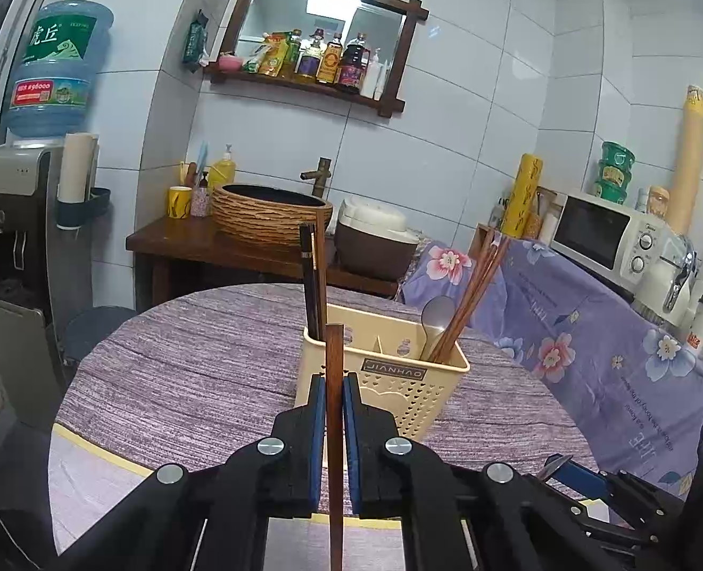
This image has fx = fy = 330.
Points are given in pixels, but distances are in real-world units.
1. Calculate the distance from the spot at column 200, row 405 to the spot at column 429, row 83.
135.9 cm
2. Which has the lower depth value, the spot at column 418, row 33 or the spot at column 414, row 494?
the spot at column 414, row 494
3. Estimate, in the real 3D scene, the distance from the spot at column 418, row 33 to the spot at column 549, row 164.
79.8 cm
4. depth from camera for the spot at column 429, row 83
113.5 cm
5. What's the depth to the spot at column 490, row 460?
35.5 cm
6. Does the spot at column 200, row 405 lie beyond 70 cm of the camera?
nope
7. What's the depth of the spot at column 549, row 164 in this frame?
120.2 cm
8. How far away does the spot at column 61, row 245 sit from the point where this was shot?
59.9 cm
